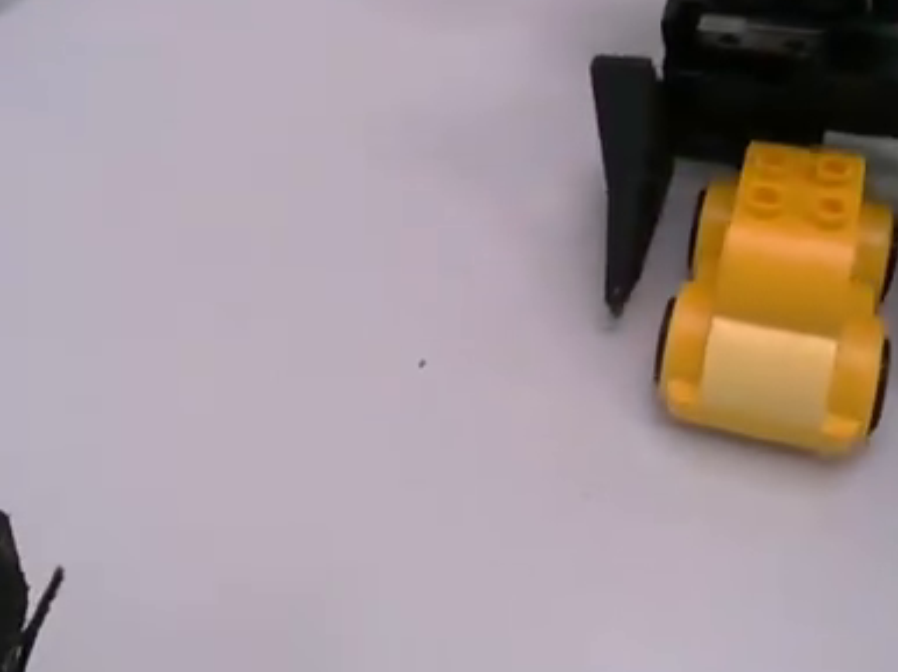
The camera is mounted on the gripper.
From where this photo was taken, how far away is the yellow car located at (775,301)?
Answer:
The yellow car located at (775,301) sits about 23.7 centimetres away.
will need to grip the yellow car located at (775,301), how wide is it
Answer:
My estimate is 5.3 centimetres.
